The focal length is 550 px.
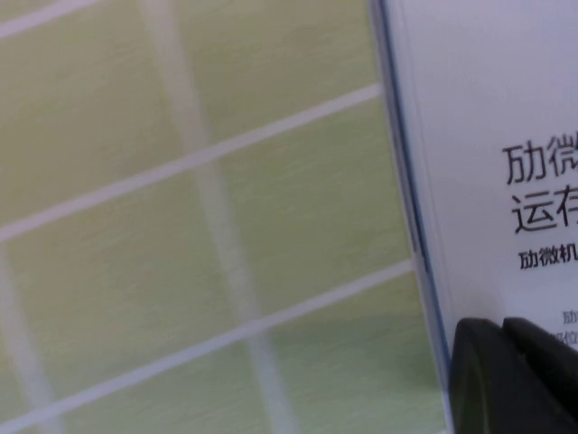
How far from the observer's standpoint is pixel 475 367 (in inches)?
3.92

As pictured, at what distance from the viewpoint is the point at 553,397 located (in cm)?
8.3

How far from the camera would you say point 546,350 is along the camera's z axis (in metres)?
0.10
